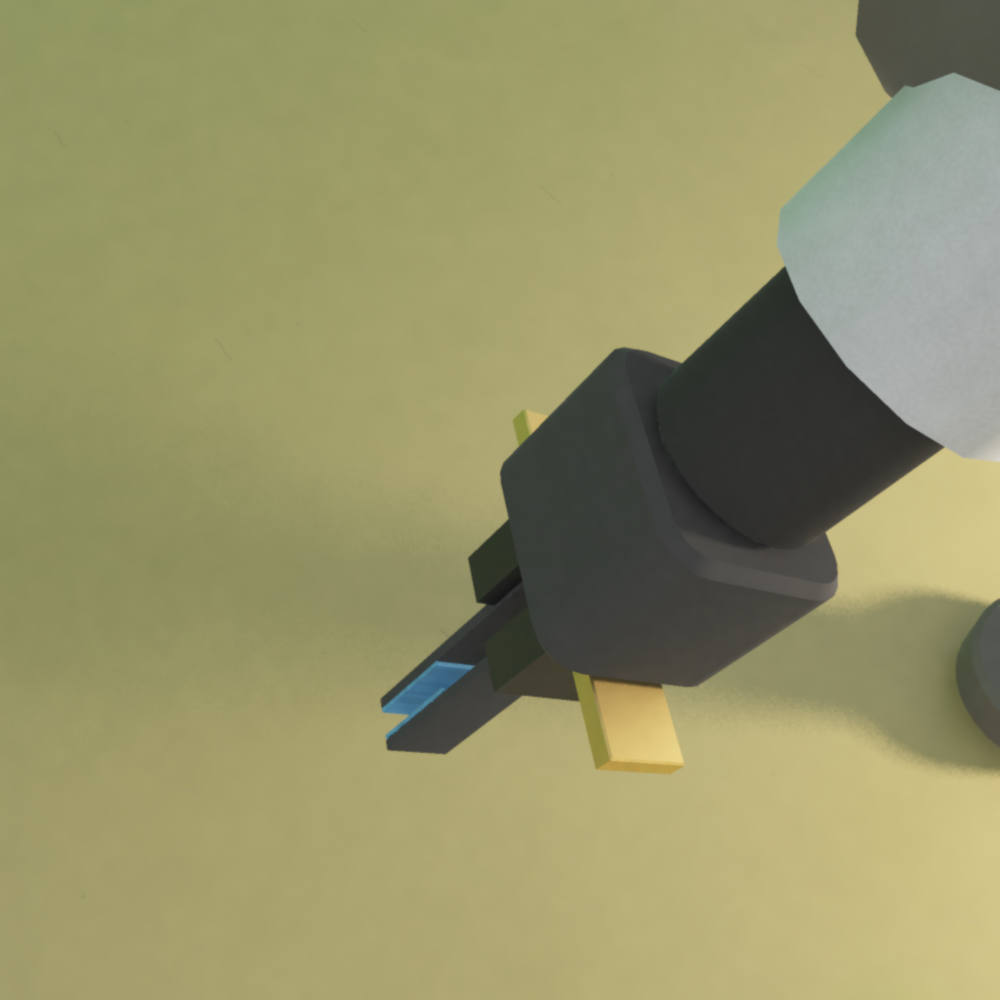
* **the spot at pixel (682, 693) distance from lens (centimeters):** 66.7
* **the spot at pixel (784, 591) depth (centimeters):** 23.0
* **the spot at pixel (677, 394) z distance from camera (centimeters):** 22.6
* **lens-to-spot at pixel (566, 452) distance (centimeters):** 24.6
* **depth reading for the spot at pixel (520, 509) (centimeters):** 25.7
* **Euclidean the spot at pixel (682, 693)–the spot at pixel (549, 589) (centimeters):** 44.6
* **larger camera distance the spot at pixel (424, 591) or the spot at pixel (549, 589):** spot at pixel (424, 591)
